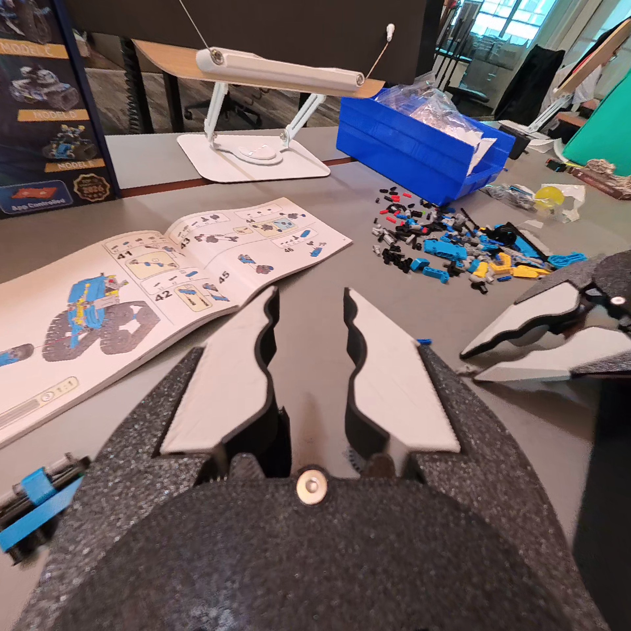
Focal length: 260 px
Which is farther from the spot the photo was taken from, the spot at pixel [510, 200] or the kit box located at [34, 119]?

spot at pixel [510, 200]

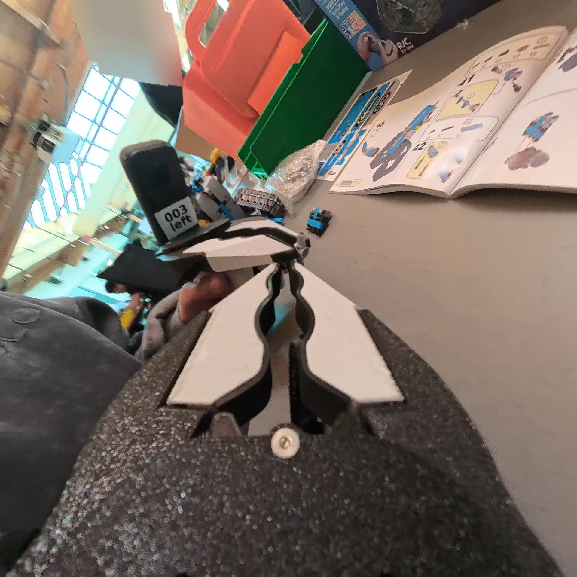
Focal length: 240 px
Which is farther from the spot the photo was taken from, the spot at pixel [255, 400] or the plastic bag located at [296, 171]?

plastic bag located at [296, 171]

